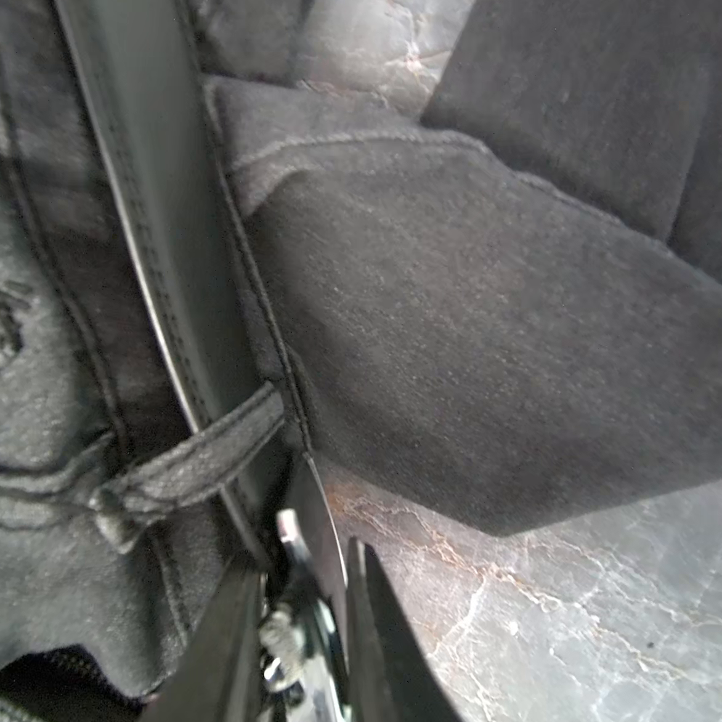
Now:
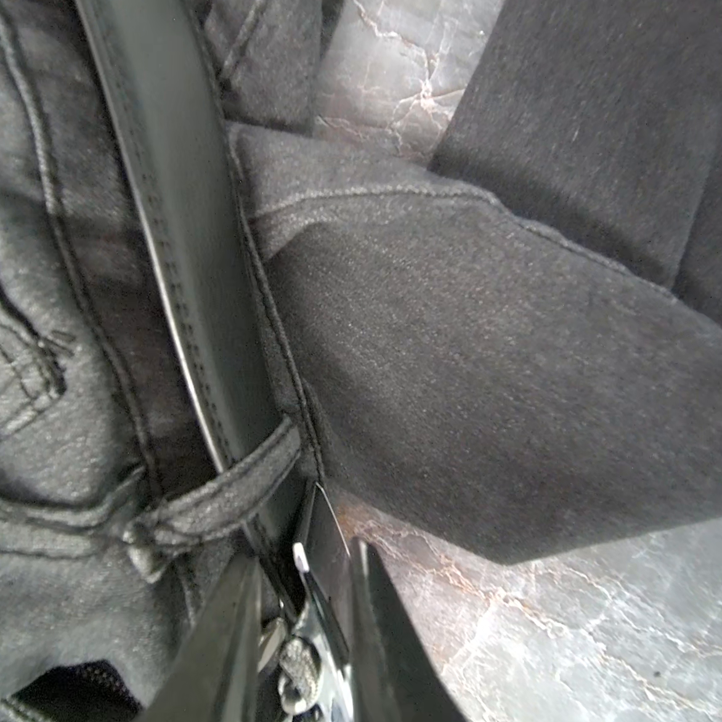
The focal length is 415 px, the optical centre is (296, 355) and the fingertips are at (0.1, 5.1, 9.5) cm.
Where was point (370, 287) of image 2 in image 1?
[356, 248]
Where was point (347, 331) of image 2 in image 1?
[333, 295]
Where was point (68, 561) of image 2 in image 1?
[29, 532]
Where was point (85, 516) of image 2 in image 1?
[45, 482]
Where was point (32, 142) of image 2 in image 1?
out of view
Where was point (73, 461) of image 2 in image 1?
[32, 423]
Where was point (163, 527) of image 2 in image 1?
[133, 493]
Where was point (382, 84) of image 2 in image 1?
[367, 45]
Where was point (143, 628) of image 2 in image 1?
[117, 605]
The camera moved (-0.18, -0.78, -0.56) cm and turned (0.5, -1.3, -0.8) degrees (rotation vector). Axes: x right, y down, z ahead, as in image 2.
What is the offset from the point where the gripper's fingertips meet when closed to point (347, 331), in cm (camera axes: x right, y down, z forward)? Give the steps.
Same point in image 1: (333, 295)
Lens distortion: small, but non-square pixels can throw off triangulation
Depth by eye ≈ 13.0 cm
Right of the camera = (x − centre x) × depth ÷ focal length = (347 − 296) × 13.0 ÷ 415 = 1.6 cm
Down from the camera = (y − centre y) × depth ÷ focal length = (331 − 355) × 13.0 ÷ 415 = -0.8 cm
From the fingertips = (right, down, depth) − fingertips = (1.6, -0.8, 13.0) − (0.1, 5.1, 9.5) = (1.5, -5.9, 3.5) cm
Between the fingers? no
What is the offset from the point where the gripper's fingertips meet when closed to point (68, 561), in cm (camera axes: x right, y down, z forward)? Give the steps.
Same point in image 1: (29, 532)
Lens distortion: small, but non-square pixels can throw off triangulation
Depth by eye ≈ 9.1 cm
Right of the camera ≈ -5.0 cm
Down from the camera ≈ 4.2 cm
From the fingertips = (right, down, depth) − fingertips = (-5.0, 4.2, 9.1) − (0.1, 5.1, 9.5) = (-5.1, -0.9, -0.4) cm
Between the fingers? no
